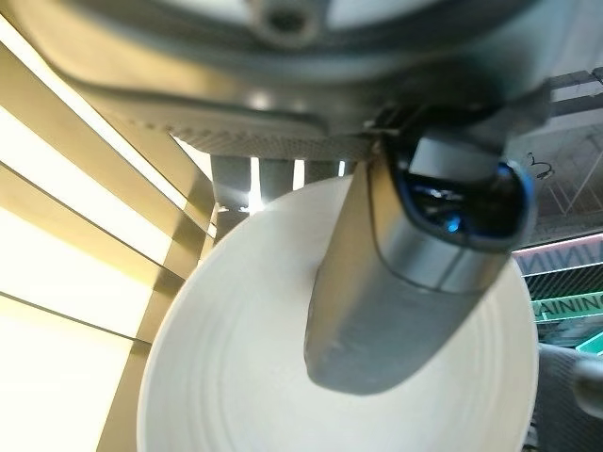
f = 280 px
For pixel column 215, row 145 versus pixel column 176, row 61, closer to the camera is pixel column 176, row 61.
As far as I can tell, pixel column 212, row 148 is 8 cm from the camera.
Pixel column 422, row 429 has a depth from the camera of 15 cm.
Of the two, pixel column 302, row 383 and pixel column 309, row 161, the farther is pixel column 302, row 383.
Pixel column 422, row 404 is at a depth of 15 cm.
Measured in 3D, the distance from pixel column 212, row 148 to pixel column 309, row 161 is 3 cm.
